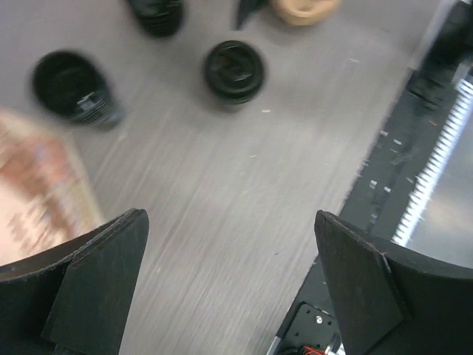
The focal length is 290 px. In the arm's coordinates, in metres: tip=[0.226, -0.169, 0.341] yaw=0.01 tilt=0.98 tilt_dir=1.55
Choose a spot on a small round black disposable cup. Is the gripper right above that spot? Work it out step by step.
Small round black disposable cup: at (69, 86)
Where the gripper would land: (223, 210)
Offset right in the picture ≈ -0.221 m
Offset up in the picture ≈ 0.174 m
Picture right, in the arm's axes = (cos(yaw), sin(yaw)) = (cos(0.01), sin(0.01)) = (1.000, 0.010)
Picture up, in the arm's axes = (-sin(yaw), cos(yaw)) = (-0.010, 1.000)
Move = offset right × picture right + offset up × picture up = -0.221 × (1.000, 0.010) + 0.174 × (-0.010, 1.000) = (-0.223, 0.172) m
Target = tip + move = (0.226, -0.169) + (-0.223, 0.172) = (0.003, 0.003) m
Distance to move = √((-0.223)² + 0.172²) = 0.282 m
Lined up (within 0.02 m)? 0.282 ≥ 0.02, so no
